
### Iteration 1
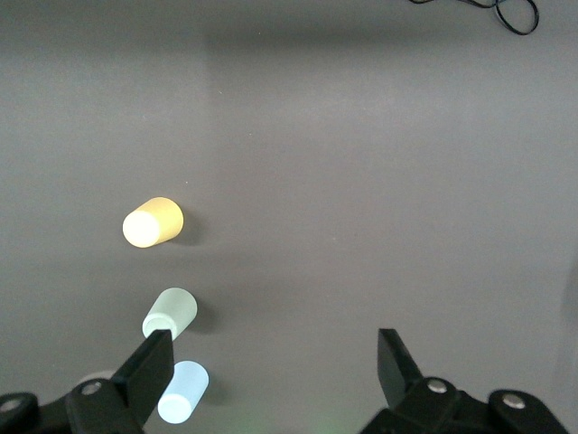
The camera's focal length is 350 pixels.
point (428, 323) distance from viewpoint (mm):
642
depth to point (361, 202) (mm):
598
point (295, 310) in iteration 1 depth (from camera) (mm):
639

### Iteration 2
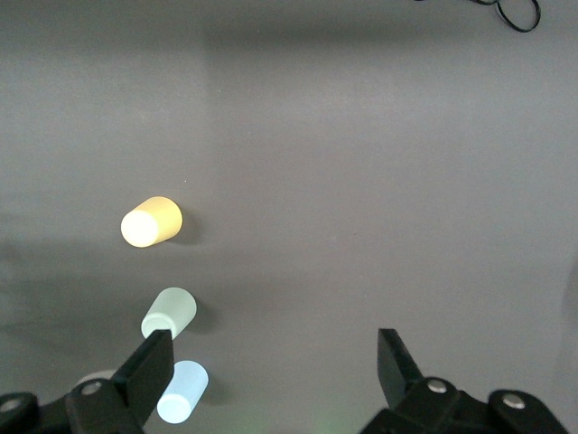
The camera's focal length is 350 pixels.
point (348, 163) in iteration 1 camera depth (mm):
585

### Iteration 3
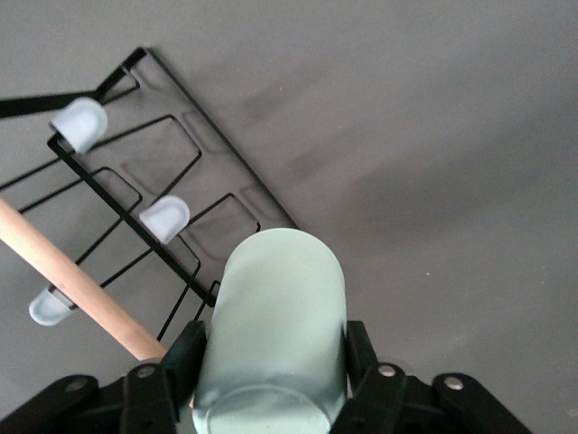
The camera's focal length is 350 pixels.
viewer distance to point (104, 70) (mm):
303
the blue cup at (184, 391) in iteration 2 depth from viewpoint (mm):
592
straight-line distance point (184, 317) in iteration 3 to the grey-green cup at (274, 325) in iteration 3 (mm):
294
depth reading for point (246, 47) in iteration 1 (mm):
550
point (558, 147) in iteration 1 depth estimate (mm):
578
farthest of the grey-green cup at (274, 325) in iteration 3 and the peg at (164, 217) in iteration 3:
peg
